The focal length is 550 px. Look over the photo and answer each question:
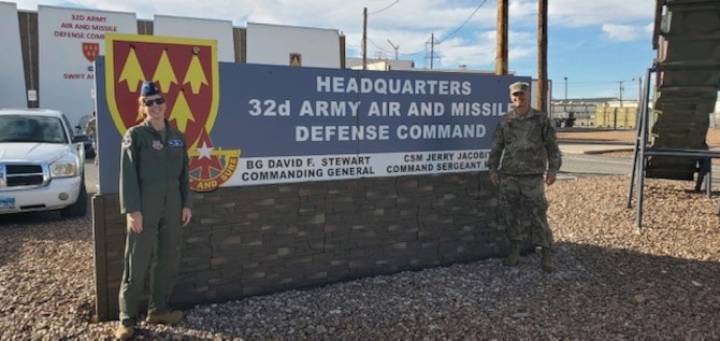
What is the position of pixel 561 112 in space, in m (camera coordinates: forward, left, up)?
(64.56, -23.73, 6.83)

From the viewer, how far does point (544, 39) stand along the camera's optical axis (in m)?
15.4

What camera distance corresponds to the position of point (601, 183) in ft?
38.8

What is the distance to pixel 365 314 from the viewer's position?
166 inches

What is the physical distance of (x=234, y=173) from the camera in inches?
171

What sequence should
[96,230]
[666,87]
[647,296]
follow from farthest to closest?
1. [666,87]
2. [647,296]
3. [96,230]

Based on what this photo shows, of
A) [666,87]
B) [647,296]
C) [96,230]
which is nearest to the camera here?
[96,230]

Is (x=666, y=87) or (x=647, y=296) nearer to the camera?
(x=647, y=296)

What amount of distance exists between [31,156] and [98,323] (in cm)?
433

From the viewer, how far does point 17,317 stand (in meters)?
4.04

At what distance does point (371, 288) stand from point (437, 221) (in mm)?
1054

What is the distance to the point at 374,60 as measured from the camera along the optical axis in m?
55.4

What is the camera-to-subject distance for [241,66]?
4.34 meters

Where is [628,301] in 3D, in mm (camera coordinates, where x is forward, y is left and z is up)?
(4598, -2248, -1099)

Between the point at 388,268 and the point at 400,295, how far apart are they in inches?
21.1

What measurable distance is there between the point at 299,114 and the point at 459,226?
6.75 ft

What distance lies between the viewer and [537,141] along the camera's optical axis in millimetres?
5238

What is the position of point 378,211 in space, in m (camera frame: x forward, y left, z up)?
(5.07, -0.17, -0.38)

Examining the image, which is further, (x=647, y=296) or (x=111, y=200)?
(x=647, y=296)

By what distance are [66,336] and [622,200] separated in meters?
8.77

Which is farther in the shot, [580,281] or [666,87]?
[666,87]

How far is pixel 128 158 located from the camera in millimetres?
3490

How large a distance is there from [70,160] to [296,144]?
4576mm
